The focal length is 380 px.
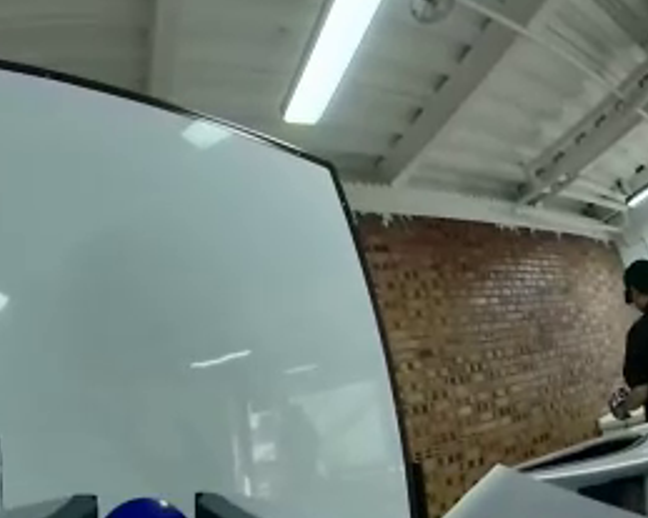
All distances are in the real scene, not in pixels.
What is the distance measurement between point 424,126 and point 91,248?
250.0 cm

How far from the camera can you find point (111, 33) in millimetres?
1387

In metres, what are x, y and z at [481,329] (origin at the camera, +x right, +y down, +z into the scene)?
(1.056, 0.431, 2.659)

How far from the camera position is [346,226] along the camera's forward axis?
713 mm

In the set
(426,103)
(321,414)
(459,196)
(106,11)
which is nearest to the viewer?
(321,414)

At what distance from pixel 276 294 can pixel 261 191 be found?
0.17 metres

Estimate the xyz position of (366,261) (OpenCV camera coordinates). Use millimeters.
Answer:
(75, 4, 713)

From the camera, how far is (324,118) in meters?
2.33

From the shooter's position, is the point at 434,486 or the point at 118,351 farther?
the point at 434,486

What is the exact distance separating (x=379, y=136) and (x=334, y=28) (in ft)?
4.04

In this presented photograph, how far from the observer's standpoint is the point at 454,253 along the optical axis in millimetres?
2850

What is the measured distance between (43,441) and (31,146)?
1.060 feet

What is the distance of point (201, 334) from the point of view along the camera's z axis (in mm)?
394

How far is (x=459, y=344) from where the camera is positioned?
2.49 metres

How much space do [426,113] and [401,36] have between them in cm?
60.4

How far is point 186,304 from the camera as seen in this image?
15.55 inches

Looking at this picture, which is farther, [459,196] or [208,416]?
[459,196]

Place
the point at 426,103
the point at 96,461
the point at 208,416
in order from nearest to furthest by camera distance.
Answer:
the point at 96,461 < the point at 208,416 < the point at 426,103

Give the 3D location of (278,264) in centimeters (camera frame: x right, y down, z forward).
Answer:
(-6.0, 0.6, 53.5)

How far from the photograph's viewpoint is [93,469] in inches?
9.82

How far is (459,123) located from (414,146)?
1.029 feet

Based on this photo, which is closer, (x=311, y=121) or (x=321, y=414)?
(x=321, y=414)

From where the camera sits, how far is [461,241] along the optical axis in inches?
116.78
